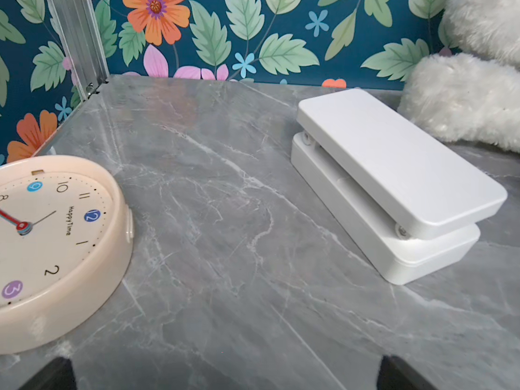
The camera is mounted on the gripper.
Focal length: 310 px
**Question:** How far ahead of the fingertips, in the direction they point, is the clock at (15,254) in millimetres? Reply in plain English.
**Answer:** Close to 94 mm.

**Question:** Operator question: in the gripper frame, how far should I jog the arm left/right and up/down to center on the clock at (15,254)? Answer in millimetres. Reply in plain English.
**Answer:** Go 133 mm left and 29 mm down.

